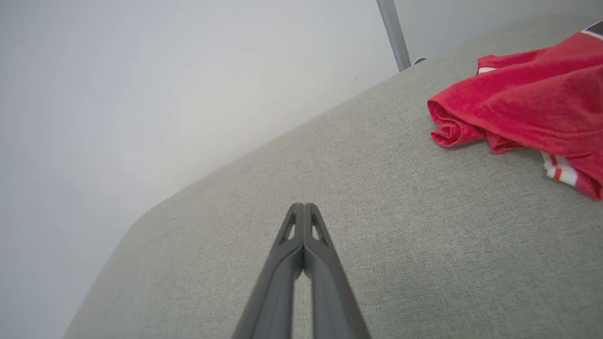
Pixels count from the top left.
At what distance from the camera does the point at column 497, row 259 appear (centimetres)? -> 16.0 centimetres
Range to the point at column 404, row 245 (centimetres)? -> 19.8 centimetres
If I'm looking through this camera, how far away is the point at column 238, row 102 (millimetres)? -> 654 millimetres
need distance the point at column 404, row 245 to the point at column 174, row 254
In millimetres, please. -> 367 millimetres
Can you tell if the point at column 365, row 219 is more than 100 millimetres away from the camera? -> yes
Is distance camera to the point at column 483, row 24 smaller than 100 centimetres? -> yes
